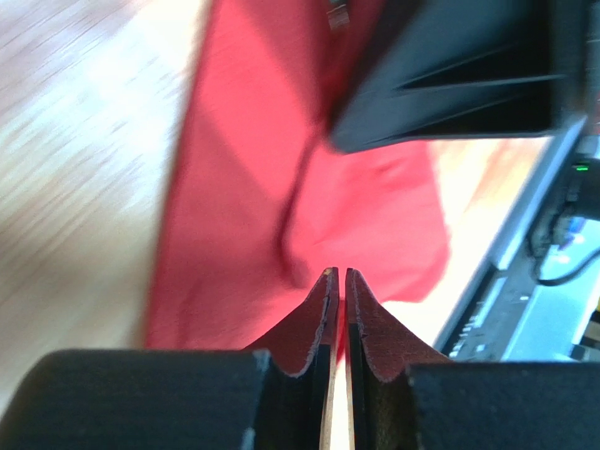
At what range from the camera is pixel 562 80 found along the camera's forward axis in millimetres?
101

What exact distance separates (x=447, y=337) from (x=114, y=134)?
0.272m

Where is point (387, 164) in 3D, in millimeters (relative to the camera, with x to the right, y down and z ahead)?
(42, -29, 191)

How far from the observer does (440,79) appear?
0.389 ft

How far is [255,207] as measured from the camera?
0.478 ft

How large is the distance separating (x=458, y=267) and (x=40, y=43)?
259 mm

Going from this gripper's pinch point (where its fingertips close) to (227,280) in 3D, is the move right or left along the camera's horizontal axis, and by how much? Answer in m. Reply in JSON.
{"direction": "left", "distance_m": 0.040}

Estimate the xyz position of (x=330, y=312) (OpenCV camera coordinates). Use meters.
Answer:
(0.008, 0.022, 0.101)

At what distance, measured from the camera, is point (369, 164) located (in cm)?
18.1

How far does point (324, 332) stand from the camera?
0.088 meters

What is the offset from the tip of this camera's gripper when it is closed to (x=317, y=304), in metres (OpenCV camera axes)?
(-0.011, 0.000, -0.042)

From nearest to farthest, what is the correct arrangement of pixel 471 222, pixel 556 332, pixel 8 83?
pixel 8 83 < pixel 471 222 < pixel 556 332

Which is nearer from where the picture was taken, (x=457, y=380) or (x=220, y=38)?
(x=457, y=380)

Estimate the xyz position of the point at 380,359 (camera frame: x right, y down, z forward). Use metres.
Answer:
(0.014, 0.024, 0.071)

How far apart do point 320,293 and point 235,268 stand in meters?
0.043

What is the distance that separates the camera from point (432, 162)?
218mm

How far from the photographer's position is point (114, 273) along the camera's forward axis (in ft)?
0.395

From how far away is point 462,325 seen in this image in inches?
12.26

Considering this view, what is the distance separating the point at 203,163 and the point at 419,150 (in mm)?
121

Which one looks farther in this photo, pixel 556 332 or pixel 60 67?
pixel 556 332

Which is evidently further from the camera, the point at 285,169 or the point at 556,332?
the point at 556,332

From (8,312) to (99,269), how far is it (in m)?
0.022

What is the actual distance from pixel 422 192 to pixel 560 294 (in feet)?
1.445

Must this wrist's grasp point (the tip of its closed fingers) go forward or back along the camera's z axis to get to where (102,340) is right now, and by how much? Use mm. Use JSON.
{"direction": "back", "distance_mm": 25}

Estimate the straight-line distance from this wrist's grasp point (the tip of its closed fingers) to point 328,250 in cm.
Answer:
2.9

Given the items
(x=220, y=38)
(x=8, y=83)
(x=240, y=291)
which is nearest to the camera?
(x=8, y=83)

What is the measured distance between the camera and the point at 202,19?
0.118m
